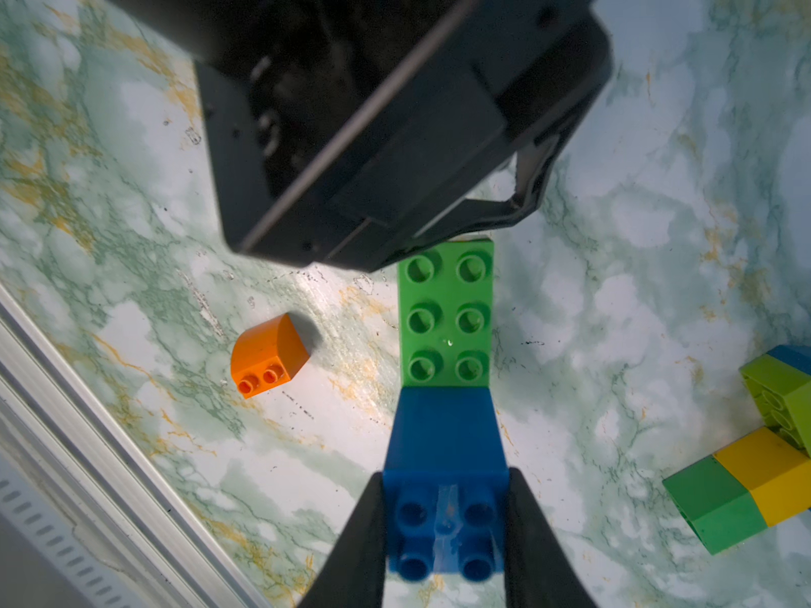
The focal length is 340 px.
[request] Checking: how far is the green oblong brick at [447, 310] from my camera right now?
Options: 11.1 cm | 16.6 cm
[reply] 11.1 cm
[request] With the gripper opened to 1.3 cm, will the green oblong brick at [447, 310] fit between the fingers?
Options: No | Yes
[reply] No
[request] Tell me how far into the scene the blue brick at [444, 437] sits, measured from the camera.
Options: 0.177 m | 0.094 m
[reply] 0.094 m
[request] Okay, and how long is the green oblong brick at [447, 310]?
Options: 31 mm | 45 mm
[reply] 45 mm
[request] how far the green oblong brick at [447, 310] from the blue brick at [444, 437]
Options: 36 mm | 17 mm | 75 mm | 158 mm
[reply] 36 mm
